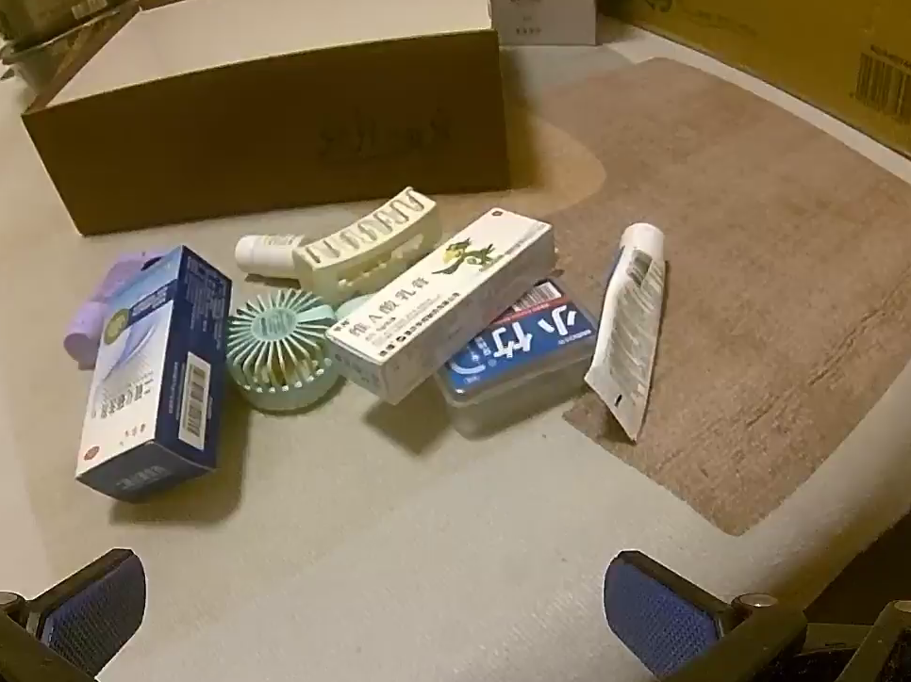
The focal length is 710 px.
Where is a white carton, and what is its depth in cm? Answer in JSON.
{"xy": [410, 325], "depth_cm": 31.6}
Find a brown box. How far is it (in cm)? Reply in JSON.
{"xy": [341, 78], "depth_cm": 41.3}
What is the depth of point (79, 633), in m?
0.100
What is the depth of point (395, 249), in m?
0.394
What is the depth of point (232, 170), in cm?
47.6
